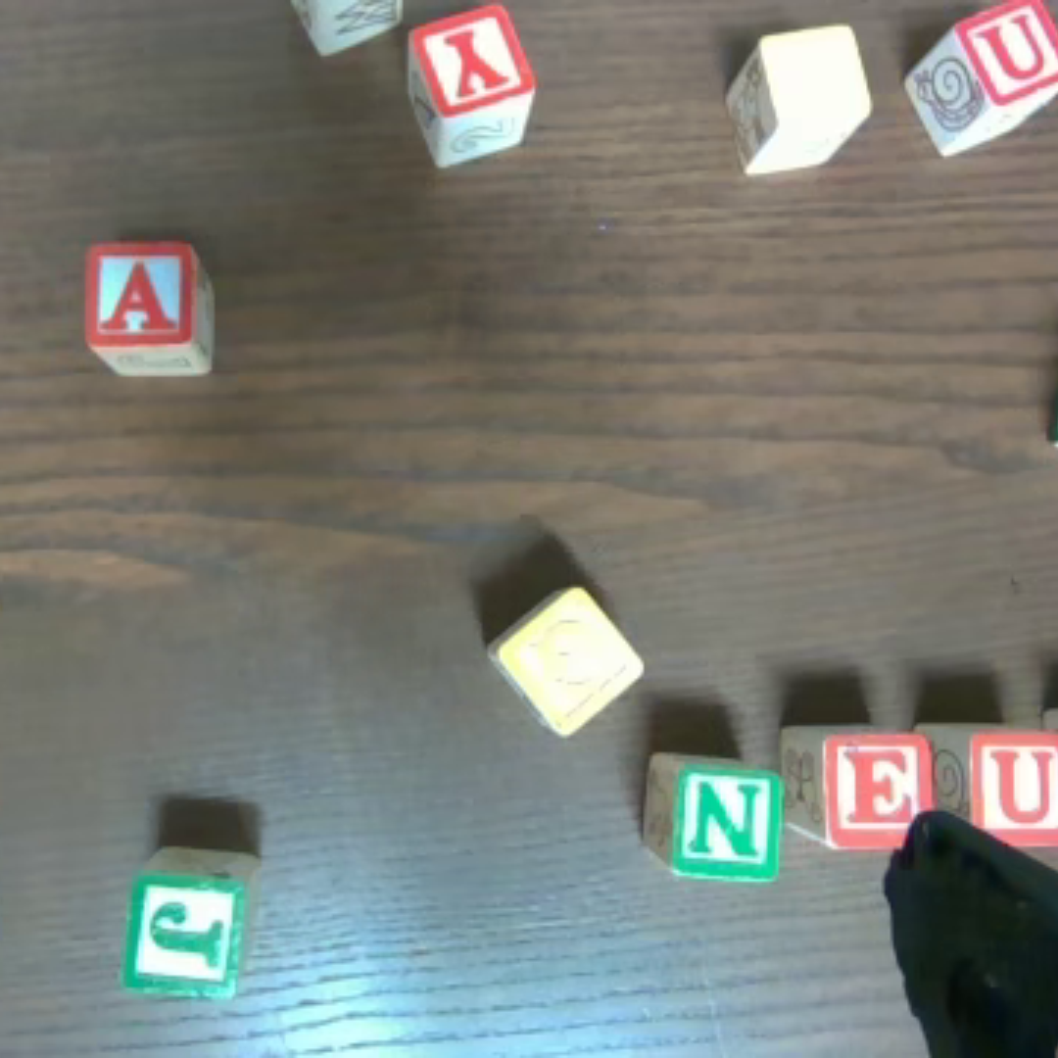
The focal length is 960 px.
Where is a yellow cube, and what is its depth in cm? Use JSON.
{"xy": [565, 659], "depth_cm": 26.0}
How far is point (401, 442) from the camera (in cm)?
29.5
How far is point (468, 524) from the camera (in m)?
0.294
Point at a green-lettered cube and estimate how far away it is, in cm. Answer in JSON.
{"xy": [195, 891], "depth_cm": 24.9}
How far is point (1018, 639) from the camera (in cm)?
29.8
